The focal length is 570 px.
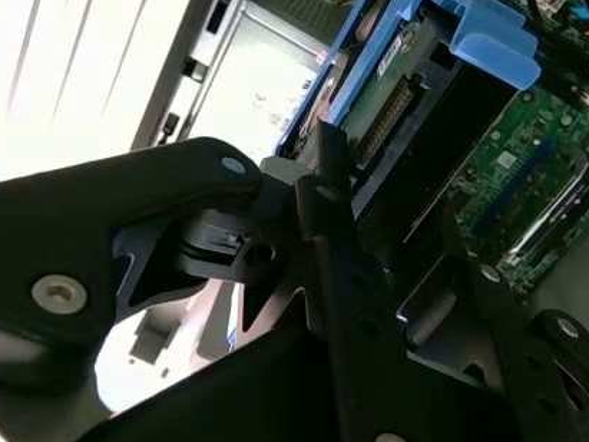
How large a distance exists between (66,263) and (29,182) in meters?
0.02

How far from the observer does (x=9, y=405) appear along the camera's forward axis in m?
0.07

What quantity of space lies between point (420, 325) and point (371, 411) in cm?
5.9

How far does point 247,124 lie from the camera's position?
32.9cm

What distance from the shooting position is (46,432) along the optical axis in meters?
0.07

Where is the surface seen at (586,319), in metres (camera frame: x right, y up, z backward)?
(0.230, -0.077, -0.430)

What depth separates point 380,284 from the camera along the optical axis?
94mm

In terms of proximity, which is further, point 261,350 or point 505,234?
point 505,234

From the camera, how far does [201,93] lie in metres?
0.32

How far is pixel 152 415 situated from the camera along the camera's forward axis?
0.217 ft

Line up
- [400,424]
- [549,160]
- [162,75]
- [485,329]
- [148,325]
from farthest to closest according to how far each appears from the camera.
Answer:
[148,325] > [549,160] > [162,75] > [485,329] > [400,424]

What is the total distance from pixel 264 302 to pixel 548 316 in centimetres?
5.8

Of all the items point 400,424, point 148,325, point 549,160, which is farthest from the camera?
point 148,325

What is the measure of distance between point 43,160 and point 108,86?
104 millimetres

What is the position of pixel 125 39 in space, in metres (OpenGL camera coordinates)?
(-0.138, 0.149, -0.473)

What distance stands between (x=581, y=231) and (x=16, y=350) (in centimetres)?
50.8

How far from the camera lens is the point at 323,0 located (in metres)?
0.40

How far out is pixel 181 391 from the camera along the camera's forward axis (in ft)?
0.23

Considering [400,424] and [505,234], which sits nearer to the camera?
[400,424]

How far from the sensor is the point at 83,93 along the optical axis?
50.3 centimetres

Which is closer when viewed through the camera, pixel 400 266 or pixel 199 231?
pixel 199 231

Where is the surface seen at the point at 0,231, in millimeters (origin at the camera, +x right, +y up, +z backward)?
(-39, -1, -77)

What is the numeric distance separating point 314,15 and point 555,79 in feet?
0.67
